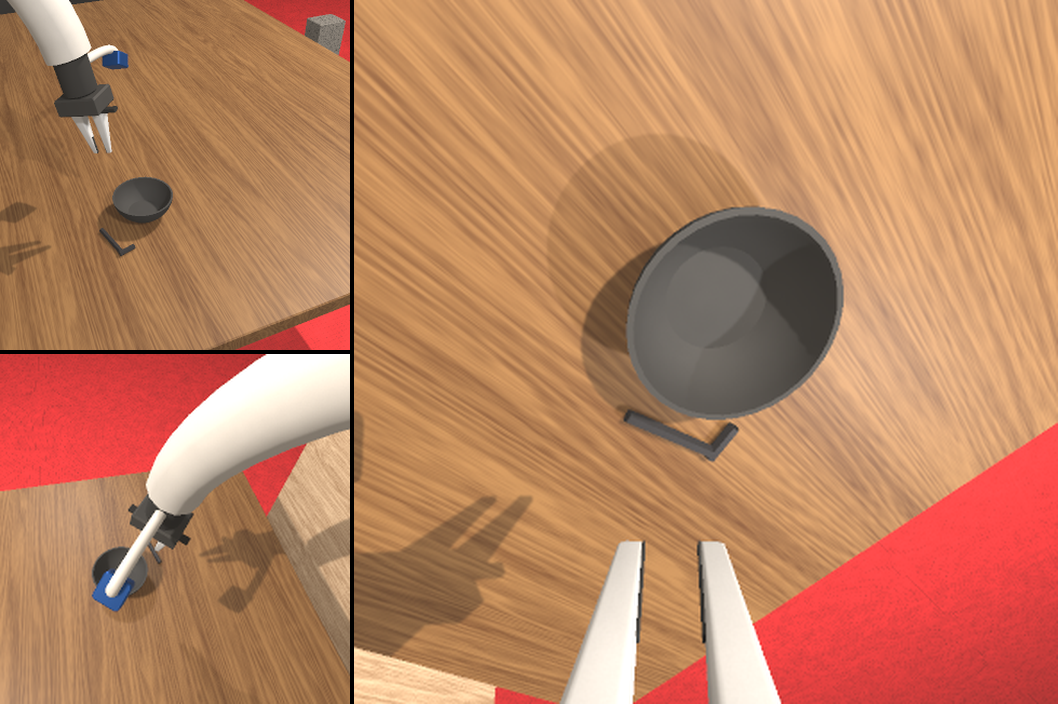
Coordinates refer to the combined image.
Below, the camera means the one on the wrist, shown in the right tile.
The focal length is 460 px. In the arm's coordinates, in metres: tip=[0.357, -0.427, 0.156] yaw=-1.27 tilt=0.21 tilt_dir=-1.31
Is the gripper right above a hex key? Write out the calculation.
Hex key: pixel (681, 436)
Spot straight below the gripper: (620, 347)
Error right in the picture ≈ 0.034 m
Error up in the picture ≈ -0.060 m
Picture right, in the arm's axes = (cos(yaw), sin(yaw)) = (cos(-1.27), sin(-1.27)) = (0.296, -0.955)
Picture up, in the arm's axes = (-sin(yaw), cos(yaw)) = (0.955, 0.296)
Move = error right × picture right + error up × picture up = 0.034 × (0.296, -0.955) + (-0.060) × (0.955, 0.296) = (-0.047, -0.050) m
New position = tip + move = (0.357, -0.427) + (-0.047, -0.050) = (0.310, -0.477) m
Distance to move = √((-0.047)² + (-0.050)²) = 0.069 m
Lined up (within 0.02 m)? 0.069 ≥ 0.02, so no
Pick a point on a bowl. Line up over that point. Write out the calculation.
Bowl: pixel (733, 311)
Spot straight below the gripper: (620, 347)
Error right in the picture ≈ 0.062 m
Error up in the picture ≈ 0.017 m
Picture right, in the arm's axes = (cos(yaw), sin(yaw)) = (cos(-1.27), sin(-1.27)) = (0.296, -0.955)
Picture up, in the arm's axes = (-sin(yaw), cos(yaw)) = (0.955, 0.296)
Move = error right × picture right + error up × picture up = 0.062 × (0.296, -0.955) + 0.017 × (0.955, 0.296) = (0.035, -0.054) m
New position = tip + move = (0.357, -0.427) + (0.035, -0.054) = (0.392, -0.481) m
Distance to move = √(0.035² + (-0.054)²) = 0.064 m
Lined up before moving (within 0.02 m)? 0.064 ≥ 0.02, so no
